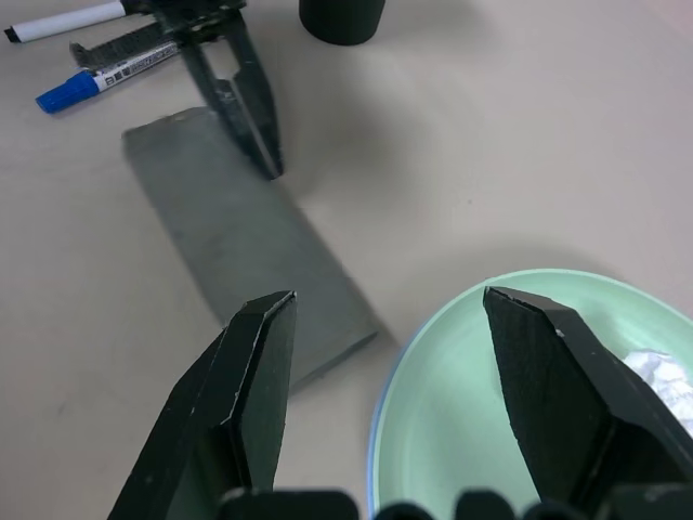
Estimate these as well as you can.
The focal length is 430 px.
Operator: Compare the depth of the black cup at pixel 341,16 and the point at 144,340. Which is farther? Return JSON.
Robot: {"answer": "black cup at pixel 341,16"}
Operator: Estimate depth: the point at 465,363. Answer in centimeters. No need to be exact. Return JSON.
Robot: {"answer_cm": 20}
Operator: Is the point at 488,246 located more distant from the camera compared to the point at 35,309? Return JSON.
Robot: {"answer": true}
